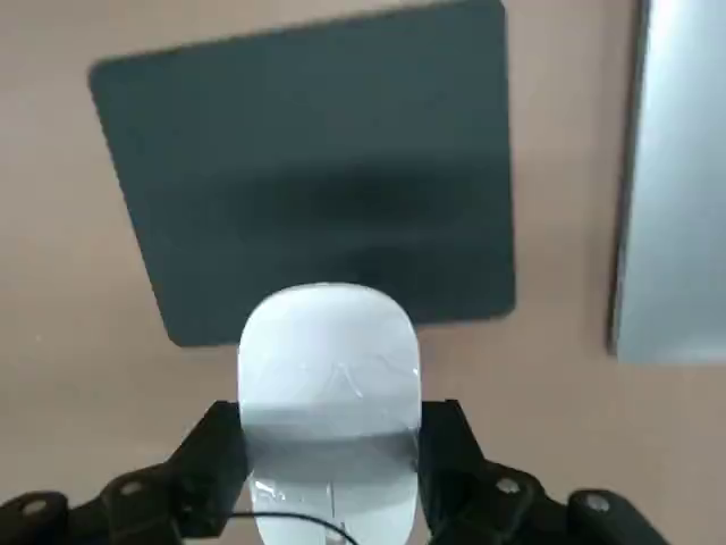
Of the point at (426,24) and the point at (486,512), the point at (486,512) is higher.
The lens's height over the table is 23 centimeters.
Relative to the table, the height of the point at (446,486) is 15 centimeters.
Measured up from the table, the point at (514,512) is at 16 centimeters.
